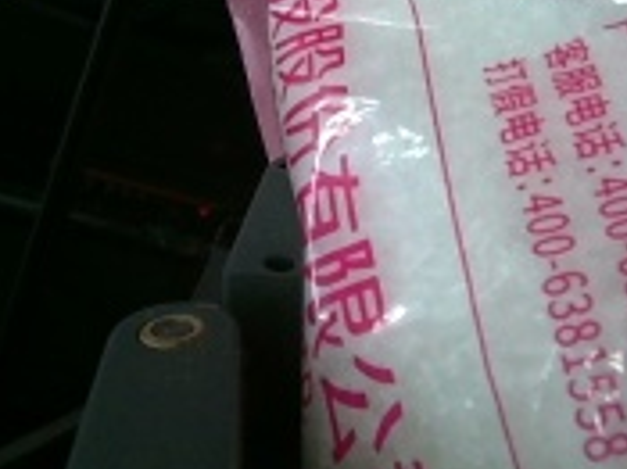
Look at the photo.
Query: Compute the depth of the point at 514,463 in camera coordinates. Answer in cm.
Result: 6.2 centimetres
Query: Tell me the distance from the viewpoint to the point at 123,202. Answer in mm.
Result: 1702 millimetres
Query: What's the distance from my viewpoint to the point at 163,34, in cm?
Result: 162.8 centimetres
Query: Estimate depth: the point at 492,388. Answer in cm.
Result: 6.3 centimetres
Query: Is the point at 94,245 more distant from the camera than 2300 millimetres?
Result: nope
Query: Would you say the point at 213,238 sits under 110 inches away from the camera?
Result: yep
